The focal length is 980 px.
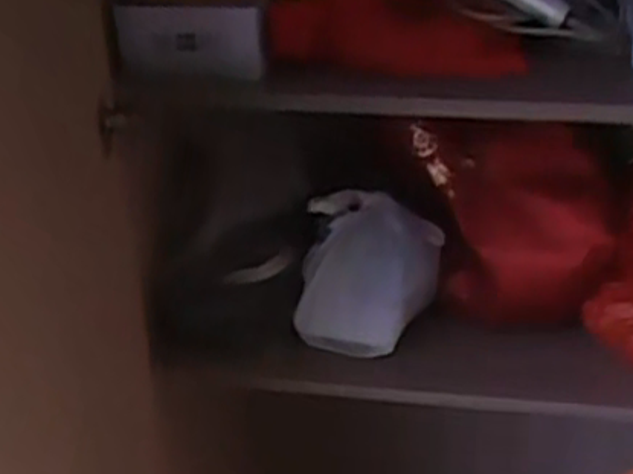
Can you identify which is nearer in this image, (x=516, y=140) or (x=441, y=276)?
(x=516, y=140)

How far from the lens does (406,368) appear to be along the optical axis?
3.743ft

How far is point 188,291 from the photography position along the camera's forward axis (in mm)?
1191

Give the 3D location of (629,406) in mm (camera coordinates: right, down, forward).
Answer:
(348, 188, 1067)

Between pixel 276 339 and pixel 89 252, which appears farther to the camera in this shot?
pixel 89 252

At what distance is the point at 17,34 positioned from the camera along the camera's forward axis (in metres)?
1.069

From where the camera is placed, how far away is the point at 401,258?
1183 millimetres

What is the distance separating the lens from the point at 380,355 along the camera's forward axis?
1159 mm

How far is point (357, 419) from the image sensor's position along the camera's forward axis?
116.8cm

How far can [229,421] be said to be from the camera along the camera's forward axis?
3.929 ft

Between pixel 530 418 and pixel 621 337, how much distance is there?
0.471 ft

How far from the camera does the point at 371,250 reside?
3.853 ft

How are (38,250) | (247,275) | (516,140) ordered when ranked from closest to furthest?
(516,140) < (247,275) < (38,250)

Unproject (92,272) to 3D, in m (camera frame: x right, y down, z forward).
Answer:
(-0.306, 0.048, 1.350)

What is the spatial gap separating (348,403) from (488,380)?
0.167m

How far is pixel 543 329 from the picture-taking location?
3.896ft

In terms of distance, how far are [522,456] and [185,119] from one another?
0.575 m

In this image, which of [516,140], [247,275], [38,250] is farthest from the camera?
[38,250]

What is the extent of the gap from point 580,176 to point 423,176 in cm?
21.9

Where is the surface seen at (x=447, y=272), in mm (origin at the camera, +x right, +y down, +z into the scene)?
(163, 44, 1206)

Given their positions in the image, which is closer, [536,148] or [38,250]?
[536,148]

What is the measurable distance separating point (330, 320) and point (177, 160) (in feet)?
0.864

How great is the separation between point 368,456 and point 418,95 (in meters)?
0.492
